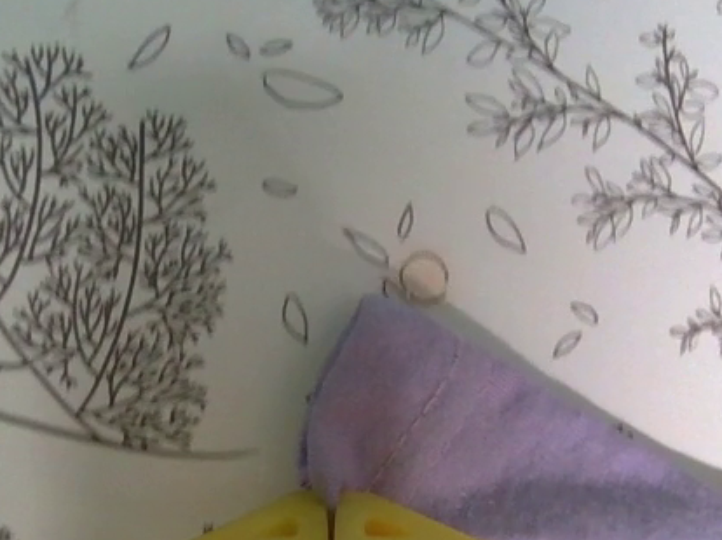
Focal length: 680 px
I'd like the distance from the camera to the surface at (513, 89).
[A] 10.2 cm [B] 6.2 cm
A
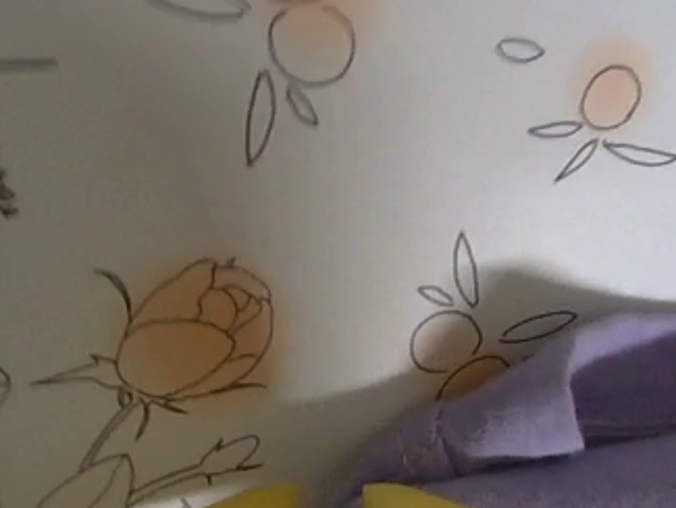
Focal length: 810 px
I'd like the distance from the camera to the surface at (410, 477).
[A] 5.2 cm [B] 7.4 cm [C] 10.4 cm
C
